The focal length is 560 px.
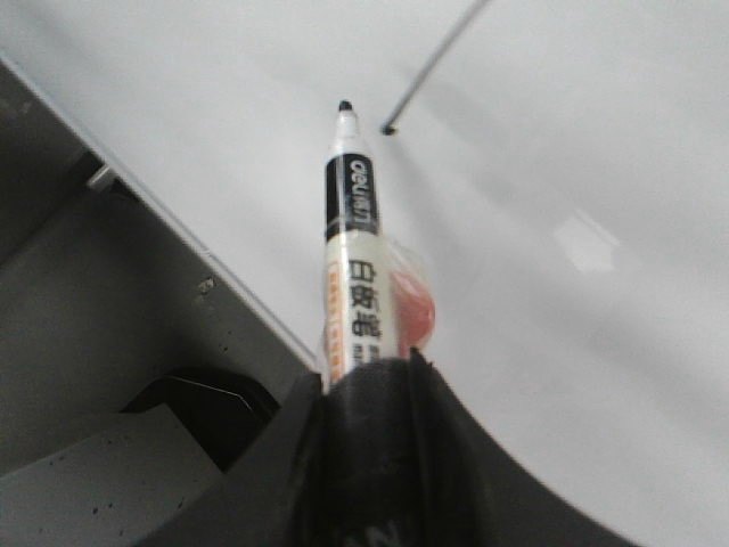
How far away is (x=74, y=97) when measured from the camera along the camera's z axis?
0.426m

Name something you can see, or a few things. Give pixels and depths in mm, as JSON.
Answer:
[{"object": "marker", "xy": [350, 256], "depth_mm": 130}]

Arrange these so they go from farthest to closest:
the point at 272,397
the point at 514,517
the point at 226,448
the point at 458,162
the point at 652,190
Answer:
1. the point at 272,397
2. the point at 226,448
3. the point at 458,162
4. the point at 652,190
5. the point at 514,517

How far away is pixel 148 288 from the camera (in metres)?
1.146

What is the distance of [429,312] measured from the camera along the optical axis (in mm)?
151

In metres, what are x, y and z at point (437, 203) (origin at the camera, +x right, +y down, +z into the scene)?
(0.034, -0.025, 0.250)

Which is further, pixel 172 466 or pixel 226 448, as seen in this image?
pixel 226 448

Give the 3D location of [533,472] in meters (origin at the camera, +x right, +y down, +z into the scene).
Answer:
(0.081, 0.099, 0.265)

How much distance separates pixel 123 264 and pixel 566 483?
108.7 cm

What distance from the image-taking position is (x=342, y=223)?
138mm

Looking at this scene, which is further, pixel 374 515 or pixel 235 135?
pixel 235 135

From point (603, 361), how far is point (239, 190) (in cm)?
21.3

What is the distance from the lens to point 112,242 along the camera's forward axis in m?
1.184

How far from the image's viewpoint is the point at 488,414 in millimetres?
265

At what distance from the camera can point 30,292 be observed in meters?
1.183

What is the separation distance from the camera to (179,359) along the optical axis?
1.100 meters

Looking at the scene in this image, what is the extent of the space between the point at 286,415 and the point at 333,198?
0.066 metres

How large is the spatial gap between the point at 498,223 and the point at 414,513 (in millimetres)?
184
